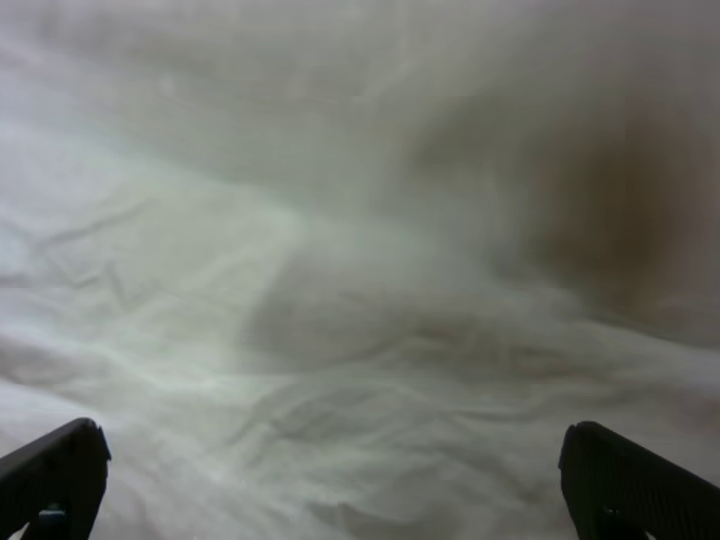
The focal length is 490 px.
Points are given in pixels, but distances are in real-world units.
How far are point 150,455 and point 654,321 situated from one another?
0.187 m

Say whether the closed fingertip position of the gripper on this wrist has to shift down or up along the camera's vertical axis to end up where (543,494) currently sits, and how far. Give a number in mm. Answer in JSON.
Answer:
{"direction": "down", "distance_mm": 33}

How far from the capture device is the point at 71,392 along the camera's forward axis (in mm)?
202

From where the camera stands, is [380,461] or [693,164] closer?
[693,164]

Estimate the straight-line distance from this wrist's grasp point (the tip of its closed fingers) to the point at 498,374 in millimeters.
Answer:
67

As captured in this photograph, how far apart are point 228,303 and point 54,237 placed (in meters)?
0.080

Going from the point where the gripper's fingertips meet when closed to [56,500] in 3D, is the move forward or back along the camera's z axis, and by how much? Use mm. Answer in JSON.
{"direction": "back", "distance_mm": 18}

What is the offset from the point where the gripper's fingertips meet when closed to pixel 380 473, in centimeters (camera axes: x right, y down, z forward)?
(1.2, 3.4, 7.0)

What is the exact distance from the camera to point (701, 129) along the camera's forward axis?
115 millimetres

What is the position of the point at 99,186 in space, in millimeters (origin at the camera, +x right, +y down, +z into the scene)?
(-94, -30, 170)

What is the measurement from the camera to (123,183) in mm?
167

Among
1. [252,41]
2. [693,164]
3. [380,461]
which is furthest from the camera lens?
[380,461]

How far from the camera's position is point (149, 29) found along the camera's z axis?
0.149 m

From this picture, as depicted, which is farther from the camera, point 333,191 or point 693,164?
point 333,191

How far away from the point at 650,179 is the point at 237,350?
133 mm

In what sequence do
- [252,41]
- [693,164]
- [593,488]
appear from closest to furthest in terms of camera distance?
[593,488], [693,164], [252,41]

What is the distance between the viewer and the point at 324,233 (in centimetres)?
14.9

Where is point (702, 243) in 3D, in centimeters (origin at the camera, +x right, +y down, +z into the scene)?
(8.2, -0.6, 12.0)

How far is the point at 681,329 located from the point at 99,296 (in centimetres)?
19.1

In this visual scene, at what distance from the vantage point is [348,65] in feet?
0.440

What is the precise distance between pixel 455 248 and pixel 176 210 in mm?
94

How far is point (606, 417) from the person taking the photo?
5.41 inches

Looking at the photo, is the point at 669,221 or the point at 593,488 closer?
the point at 593,488

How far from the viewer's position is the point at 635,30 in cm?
11.3

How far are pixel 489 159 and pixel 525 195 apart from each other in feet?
0.043

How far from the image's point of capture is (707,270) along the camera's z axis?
0.121 m

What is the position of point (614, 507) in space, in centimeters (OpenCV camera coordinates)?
(4.2, 3.9, 8.1)
